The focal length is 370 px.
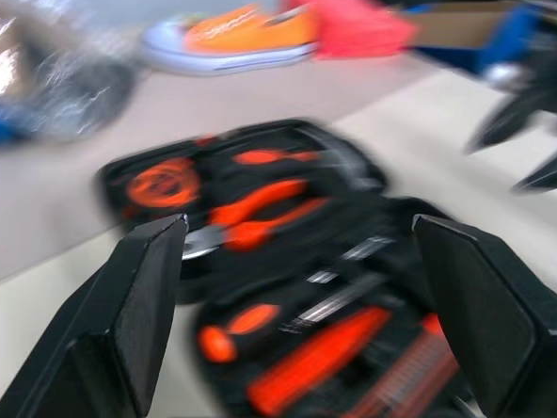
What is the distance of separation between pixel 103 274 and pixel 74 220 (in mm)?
231

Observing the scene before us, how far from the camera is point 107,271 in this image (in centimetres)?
6.9

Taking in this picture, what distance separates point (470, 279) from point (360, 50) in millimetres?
651

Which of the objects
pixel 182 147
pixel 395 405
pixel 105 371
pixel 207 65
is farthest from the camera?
pixel 207 65

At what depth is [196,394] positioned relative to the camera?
19.3cm

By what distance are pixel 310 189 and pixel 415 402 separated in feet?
0.582

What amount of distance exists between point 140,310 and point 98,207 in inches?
9.48

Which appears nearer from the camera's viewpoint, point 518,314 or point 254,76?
point 518,314

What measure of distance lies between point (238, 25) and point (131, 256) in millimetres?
513

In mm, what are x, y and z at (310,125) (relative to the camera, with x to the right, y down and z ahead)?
(34, -89, 398)

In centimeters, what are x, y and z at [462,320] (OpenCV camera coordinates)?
(3.9, 2.4, 8.0)

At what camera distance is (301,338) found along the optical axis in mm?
217

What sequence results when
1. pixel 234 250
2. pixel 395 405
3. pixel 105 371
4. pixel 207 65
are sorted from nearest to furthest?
1. pixel 105 371
2. pixel 395 405
3. pixel 234 250
4. pixel 207 65

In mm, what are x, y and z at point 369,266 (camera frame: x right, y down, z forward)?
(66, 42, 271)

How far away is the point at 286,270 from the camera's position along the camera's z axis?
24.8cm

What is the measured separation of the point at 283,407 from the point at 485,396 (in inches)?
5.28

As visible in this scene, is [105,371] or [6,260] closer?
[105,371]

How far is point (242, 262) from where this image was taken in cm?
24.5

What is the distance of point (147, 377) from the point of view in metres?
0.070

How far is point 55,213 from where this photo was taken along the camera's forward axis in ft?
0.884

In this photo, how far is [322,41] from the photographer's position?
24.97 inches

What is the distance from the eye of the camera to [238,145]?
35.0cm

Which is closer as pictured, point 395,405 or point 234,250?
point 395,405
